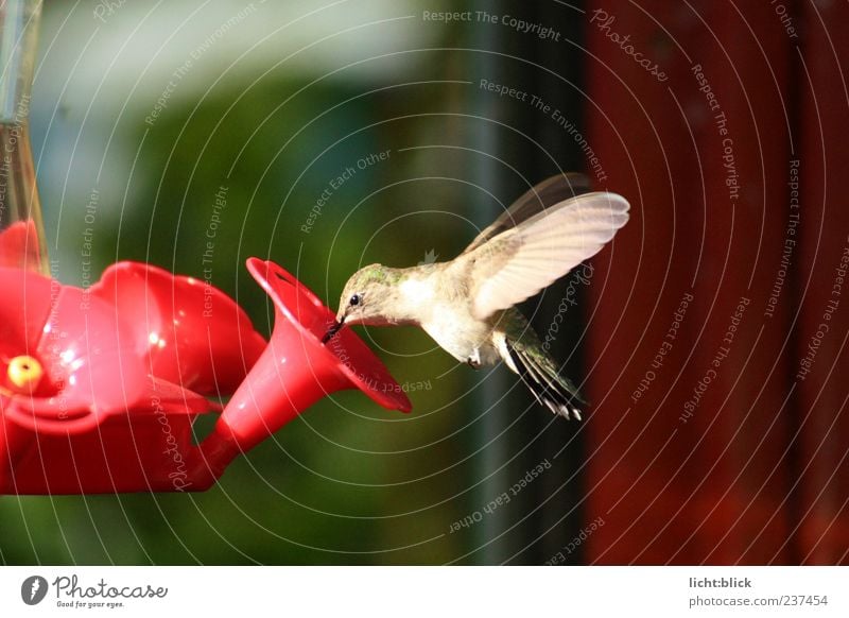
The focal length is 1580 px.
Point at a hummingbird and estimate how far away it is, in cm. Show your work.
Location: (495, 285)
Edges: (325, 342), (626, 219)
Size in the image = √((626 − 325)² + (342 − 219)²) = 325 px
True size ≈ 8.2 cm
Distance from the camera = focal length × true size ÷ size in the image = 1580 × 8.2 ÷ 325 = 39.9 cm
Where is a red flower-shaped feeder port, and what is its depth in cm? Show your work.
Location: (296, 368)
Edges: (198, 475), (334, 315)
Size in the image = √((334 − 198)² + (475 − 315)²) = 210 px
True size ≈ 5.0 cm
Distance from the camera = focal length × true size ÷ size in the image = 1580 × 5.0 ÷ 210 = 37.6 cm
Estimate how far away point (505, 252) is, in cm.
38.9
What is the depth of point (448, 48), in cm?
53.3
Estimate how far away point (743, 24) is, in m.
0.527
